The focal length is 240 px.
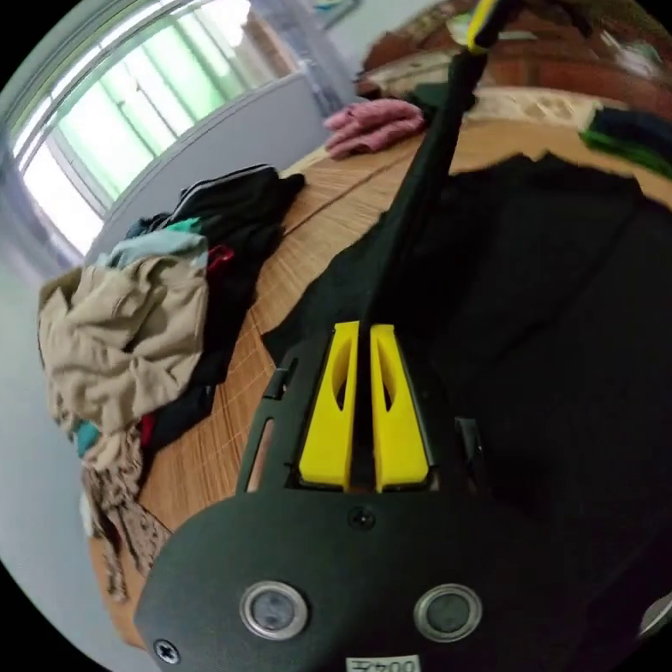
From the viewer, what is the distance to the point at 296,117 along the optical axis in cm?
169.4

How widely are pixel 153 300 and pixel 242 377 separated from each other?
237mm

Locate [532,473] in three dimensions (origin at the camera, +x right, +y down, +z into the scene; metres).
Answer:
(0.151, 0.111, 0.130)

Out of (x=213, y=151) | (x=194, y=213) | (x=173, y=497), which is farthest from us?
(x=213, y=151)

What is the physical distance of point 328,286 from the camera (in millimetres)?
379

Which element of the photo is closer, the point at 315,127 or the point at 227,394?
the point at 227,394

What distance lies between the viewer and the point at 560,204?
0.222m

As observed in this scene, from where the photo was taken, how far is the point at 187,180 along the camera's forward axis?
65.31 inches

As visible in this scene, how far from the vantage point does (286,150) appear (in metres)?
1.863

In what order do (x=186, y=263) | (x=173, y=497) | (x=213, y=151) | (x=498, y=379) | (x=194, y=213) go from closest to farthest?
(x=498, y=379)
(x=173, y=497)
(x=186, y=263)
(x=194, y=213)
(x=213, y=151)

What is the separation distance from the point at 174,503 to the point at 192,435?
139mm

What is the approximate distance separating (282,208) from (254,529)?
862 mm

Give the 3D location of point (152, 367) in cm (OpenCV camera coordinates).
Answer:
(-35.5, 6.2, 39.0)

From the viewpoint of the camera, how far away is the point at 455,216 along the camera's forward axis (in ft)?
1.092

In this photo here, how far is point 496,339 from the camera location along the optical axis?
0.199 meters

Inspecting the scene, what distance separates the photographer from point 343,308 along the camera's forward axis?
33.3cm

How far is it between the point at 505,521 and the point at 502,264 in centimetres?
28.4

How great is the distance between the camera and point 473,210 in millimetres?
317

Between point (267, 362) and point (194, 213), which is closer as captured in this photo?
point (267, 362)

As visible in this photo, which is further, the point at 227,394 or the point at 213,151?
the point at 213,151

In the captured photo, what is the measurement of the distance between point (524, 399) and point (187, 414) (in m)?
0.494

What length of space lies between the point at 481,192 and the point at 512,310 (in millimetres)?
273

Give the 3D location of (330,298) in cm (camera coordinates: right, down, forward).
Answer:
(-1.0, -5.7, 36.0)
